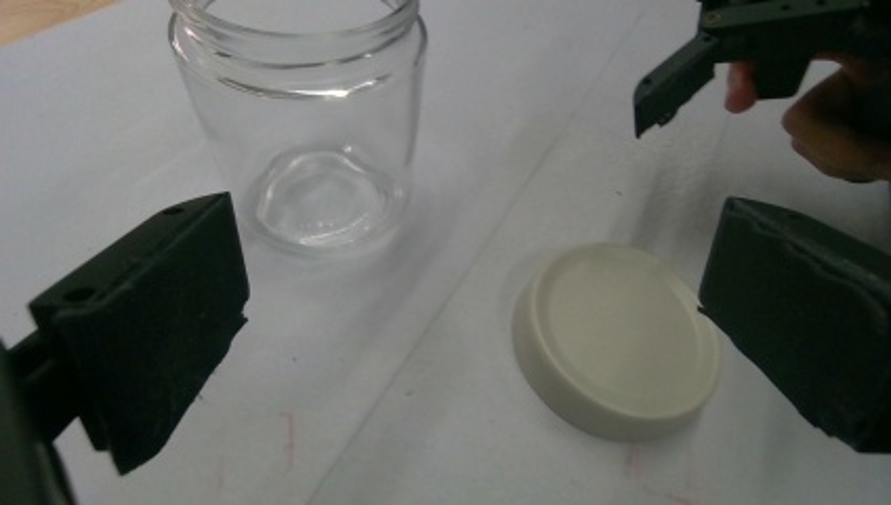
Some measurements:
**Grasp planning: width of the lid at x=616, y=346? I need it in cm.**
7.8cm

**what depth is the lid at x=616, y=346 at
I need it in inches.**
7.0in

